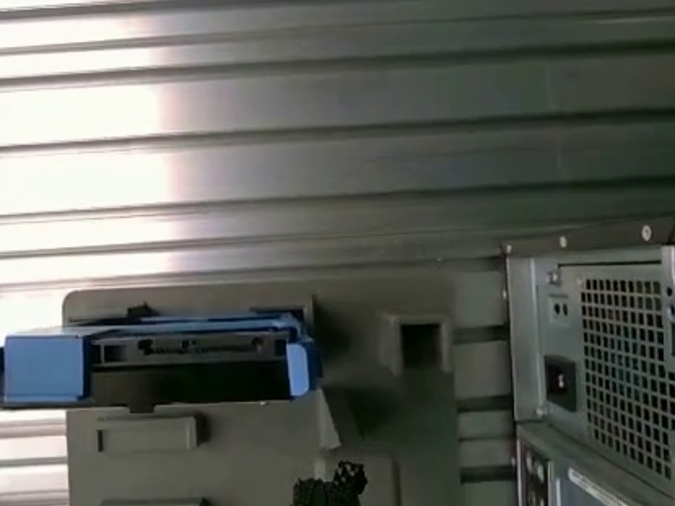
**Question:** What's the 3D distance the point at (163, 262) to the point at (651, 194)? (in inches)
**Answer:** 11.1 inches.

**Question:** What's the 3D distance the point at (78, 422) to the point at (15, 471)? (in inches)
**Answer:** 2.0 inches.

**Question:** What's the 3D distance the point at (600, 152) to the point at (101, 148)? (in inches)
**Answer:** 11.3 inches.

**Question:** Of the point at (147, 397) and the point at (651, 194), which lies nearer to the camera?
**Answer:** The point at (147, 397).

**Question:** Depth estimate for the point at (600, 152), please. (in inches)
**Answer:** 14.9 inches.

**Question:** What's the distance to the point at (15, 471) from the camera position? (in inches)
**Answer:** 13.8 inches.

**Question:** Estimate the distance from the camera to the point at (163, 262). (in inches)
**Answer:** 14.2 inches.

